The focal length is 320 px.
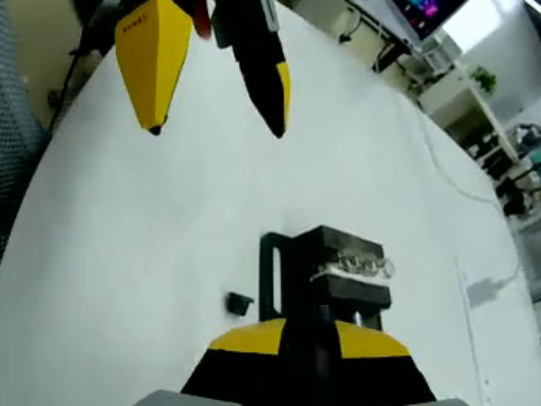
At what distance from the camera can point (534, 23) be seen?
3.03 meters

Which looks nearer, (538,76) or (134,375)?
(134,375)

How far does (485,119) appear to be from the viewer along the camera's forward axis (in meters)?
3.43

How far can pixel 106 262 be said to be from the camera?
0.586ft

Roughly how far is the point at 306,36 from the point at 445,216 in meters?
0.43

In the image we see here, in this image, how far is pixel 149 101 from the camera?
0.10 meters

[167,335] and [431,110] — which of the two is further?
[431,110]

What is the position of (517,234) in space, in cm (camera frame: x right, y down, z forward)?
(155.4, 24.3, 154.7)

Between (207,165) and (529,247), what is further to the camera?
(529,247)

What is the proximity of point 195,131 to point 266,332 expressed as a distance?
0.694 feet

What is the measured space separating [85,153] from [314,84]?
353 mm

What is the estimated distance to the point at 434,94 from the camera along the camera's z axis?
345.6cm

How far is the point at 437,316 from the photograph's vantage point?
0.37 metres

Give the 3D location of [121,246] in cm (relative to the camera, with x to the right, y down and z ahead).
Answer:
(-9.8, 3.0, 19.0)

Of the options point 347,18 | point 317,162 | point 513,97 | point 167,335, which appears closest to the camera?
point 167,335

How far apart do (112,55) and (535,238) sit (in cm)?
221.9

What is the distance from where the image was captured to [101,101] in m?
0.22

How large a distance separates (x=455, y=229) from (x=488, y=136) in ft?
13.98

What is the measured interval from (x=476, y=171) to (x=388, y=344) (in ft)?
3.40

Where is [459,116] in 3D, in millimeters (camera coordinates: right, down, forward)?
(2455, -1091, 3450)

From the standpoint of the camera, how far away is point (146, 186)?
0.22 metres

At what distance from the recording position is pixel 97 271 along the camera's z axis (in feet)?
0.57

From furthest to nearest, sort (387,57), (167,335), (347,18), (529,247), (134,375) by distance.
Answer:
(347,18), (529,247), (387,57), (167,335), (134,375)
